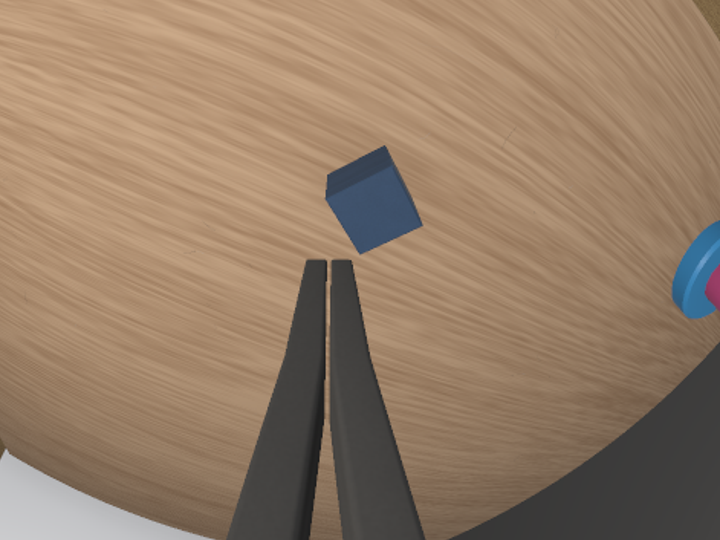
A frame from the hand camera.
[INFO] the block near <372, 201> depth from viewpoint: 6.4 in
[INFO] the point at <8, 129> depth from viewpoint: 6.0 in
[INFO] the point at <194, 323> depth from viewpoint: 9.5 in
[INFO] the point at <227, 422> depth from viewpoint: 12.3 in
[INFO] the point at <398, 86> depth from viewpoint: 6.4 in
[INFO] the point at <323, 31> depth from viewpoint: 5.8 in
